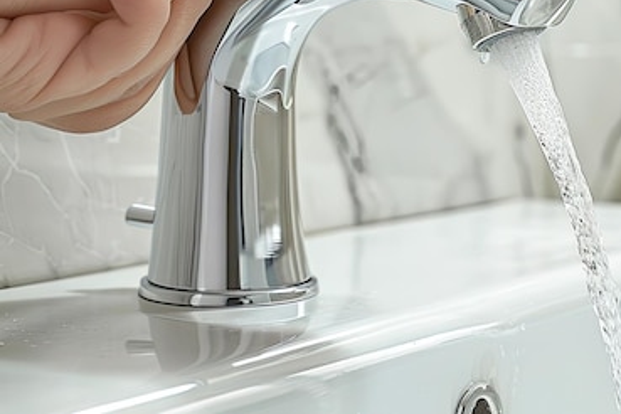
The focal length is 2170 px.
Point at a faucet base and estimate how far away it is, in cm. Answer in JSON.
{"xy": [228, 295], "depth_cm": 68.5}
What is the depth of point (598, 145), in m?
1.066
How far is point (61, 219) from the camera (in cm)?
74.8
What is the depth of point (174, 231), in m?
0.689
